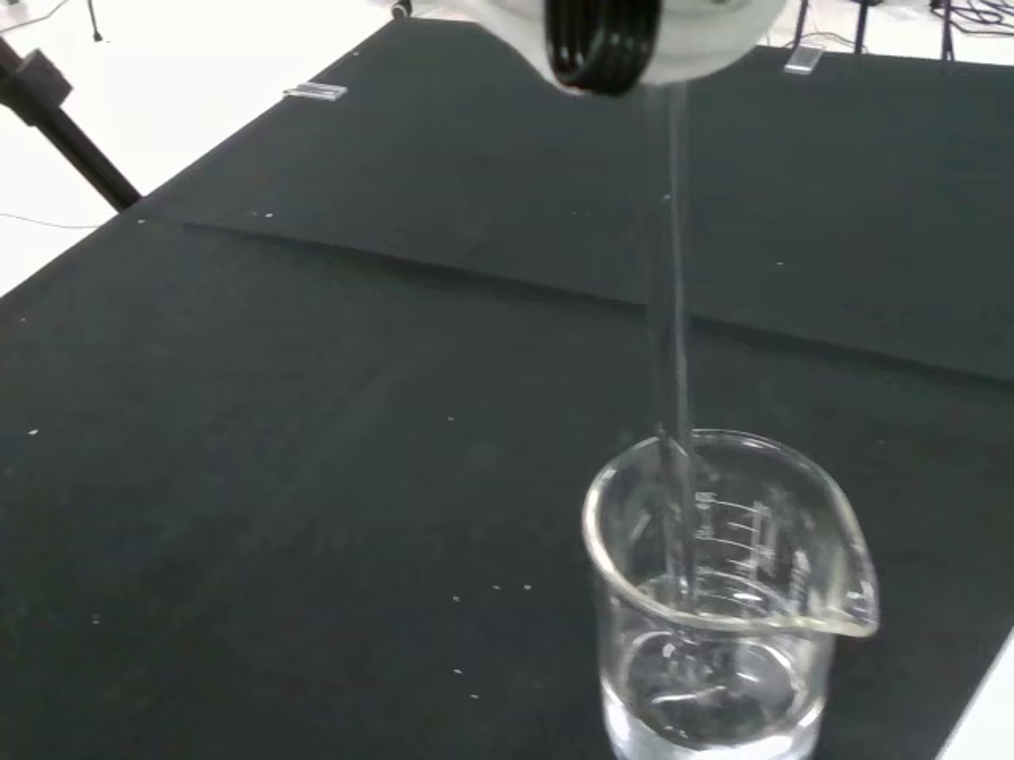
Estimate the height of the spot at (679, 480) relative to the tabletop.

approximately 3.2 inches

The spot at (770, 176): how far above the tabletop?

approximately 0.0 inches

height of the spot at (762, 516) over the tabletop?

approximately 2.8 inches

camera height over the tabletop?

approximately 11.2 inches

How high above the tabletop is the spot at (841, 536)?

approximately 3.5 inches

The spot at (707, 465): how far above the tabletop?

approximately 3.3 inches

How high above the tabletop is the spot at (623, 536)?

approximately 3.0 inches

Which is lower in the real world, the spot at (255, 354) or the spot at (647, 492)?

the spot at (255, 354)

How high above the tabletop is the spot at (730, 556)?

approximately 2.0 inches

